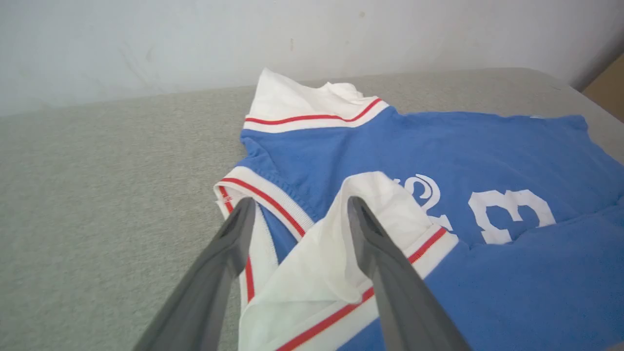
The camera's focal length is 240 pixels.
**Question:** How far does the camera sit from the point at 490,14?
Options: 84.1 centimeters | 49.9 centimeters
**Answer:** 49.9 centimeters

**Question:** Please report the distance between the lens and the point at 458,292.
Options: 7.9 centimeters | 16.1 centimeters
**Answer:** 16.1 centimeters

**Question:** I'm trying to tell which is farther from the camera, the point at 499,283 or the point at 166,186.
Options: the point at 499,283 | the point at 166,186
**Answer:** the point at 166,186

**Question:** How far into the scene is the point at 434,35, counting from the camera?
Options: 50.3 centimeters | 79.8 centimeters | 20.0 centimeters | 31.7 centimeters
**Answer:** 50.3 centimeters

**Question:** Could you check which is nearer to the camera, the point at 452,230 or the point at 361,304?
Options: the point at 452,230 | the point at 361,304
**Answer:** the point at 361,304

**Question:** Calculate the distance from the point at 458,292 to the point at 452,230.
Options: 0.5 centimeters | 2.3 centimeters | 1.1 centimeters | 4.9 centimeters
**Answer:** 4.9 centimeters

